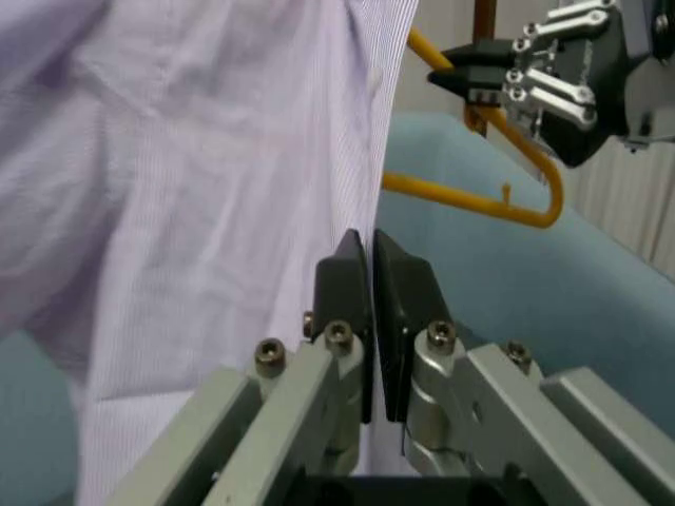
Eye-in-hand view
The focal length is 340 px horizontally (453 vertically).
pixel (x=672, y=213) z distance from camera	81.6cm
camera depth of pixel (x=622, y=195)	89.8cm
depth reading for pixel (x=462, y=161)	69.8cm
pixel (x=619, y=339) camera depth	44.0cm
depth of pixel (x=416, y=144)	77.5cm
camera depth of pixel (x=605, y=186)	92.6cm
